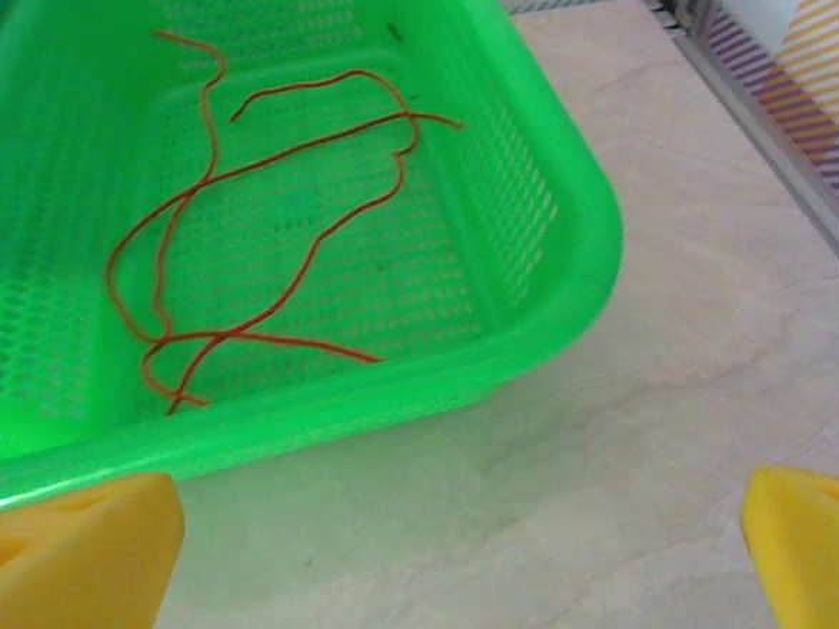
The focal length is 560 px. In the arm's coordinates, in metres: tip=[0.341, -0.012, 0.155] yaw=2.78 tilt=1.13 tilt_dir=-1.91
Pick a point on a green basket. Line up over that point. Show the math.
Green basket: at (356, 408)
Going straight down, the gripper lands at: (477, 628)
Gap right in the image ≈ -0.032 m
Gap up in the image ≈ 0.043 m
Image right, in the arm's axes = (cos(yaw), sin(yaw)) = (cos(2.78), sin(2.78)) = (-0.935, 0.354)
Image up, in the arm's axes = (-sin(yaw), cos(yaw)) = (-0.354, -0.935)
Move = gap right × image right + gap up × image up = -0.032 × (-0.935, 0.354) + 0.043 × (-0.354, -0.935) = (0.015, -0.052) m
New position = tip + move = (0.341, -0.012) + (0.015, -0.052) = (0.356, -0.064) m
Distance to move = √(0.015² + (-0.052)²) = 0.054 m
Lined up already (within 0.02 m)? 0.054 ≥ 0.02, so no
